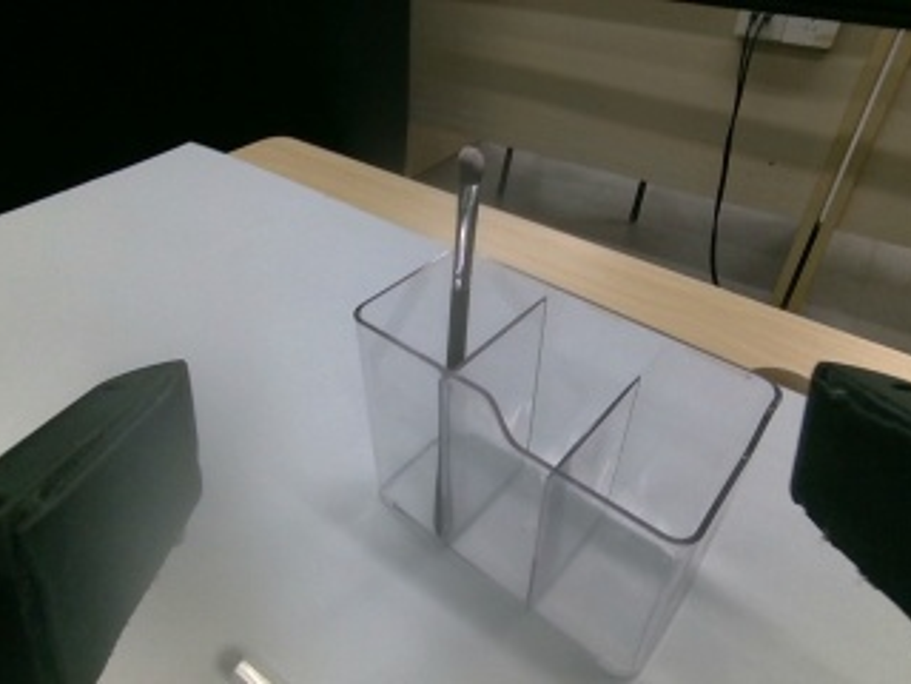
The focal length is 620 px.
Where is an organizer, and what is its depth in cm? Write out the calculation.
Location: (622, 397)
Edge pixels: (363, 369), (711, 538)
Size in pixels = √((711 - 363)² + (538 - 369)²) = 387 px
Physical size ≈ 12.5 cm
Depth = focal length × physical size / size in pixels = 620 × 12.5 / 387 = 20.0 cm
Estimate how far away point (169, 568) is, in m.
0.251
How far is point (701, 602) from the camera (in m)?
0.237
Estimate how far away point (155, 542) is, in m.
0.077
